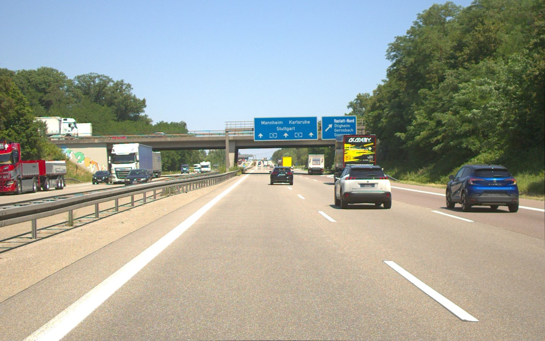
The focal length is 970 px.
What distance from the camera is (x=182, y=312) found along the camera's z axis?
33.8ft

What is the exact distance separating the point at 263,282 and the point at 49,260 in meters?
4.65

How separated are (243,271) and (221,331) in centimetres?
516

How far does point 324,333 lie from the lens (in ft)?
29.3

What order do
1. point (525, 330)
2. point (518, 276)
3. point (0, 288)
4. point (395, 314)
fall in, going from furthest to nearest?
1. point (518, 276)
2. point (0, 288)
3. point (395, 314)
4. point (525, 330)

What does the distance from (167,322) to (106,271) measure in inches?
187

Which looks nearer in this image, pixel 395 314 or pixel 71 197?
pixel 395 314

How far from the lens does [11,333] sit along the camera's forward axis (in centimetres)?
897

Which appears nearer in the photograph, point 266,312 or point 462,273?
point 266,312

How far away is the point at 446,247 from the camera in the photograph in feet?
61.9

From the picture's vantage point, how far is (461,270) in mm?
14699

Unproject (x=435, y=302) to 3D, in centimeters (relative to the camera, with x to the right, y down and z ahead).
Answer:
(188, 153, 1109)

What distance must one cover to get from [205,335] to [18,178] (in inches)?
2319

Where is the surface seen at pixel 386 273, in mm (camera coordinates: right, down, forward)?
(1671, 1520, 14047)

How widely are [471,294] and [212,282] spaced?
3.36 meters

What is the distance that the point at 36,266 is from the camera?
1490cm

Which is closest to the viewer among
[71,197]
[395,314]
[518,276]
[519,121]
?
[395,314]

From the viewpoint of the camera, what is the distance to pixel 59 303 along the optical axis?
35.6 ft

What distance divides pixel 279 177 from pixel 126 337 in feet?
213

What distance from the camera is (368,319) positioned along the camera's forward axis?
9.77 meters

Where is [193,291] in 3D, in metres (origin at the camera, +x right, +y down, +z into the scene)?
(-0.96, 1.53, 12.10)

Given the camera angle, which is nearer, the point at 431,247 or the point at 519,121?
the point at 431,247

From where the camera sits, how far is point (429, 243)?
64.4 ft
